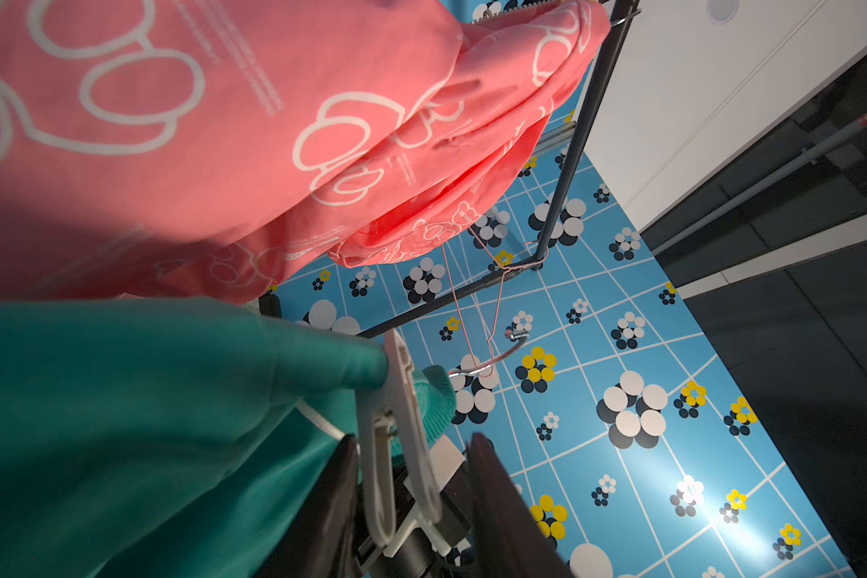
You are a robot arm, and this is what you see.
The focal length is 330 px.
Shift the hand to face the whitish clothespin located at <401, 379>: how much over and up or down in inches? Reply in plain English.
About 0.1 in left and 0.3 in up.

Estimate how much forward motion is left before the fingertips draw level with the whitish clothespin located at <401, 379>. I need it in inches. Reply in plain English.
Still 0.7 in.

